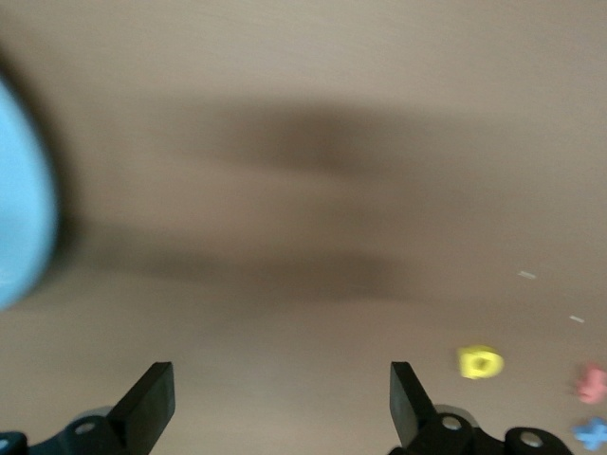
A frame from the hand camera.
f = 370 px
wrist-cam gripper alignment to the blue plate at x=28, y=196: 144 mm left, 78 mm up
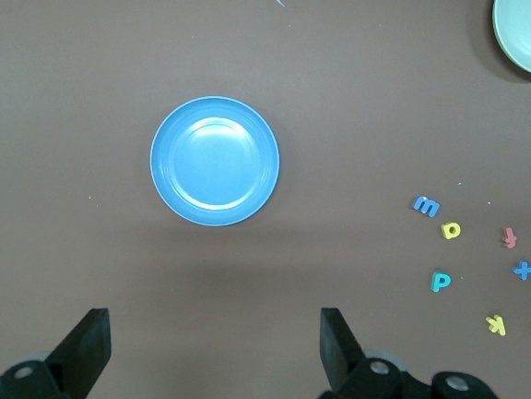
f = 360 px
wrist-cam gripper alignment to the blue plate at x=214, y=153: 29 mm left, 70 mm up
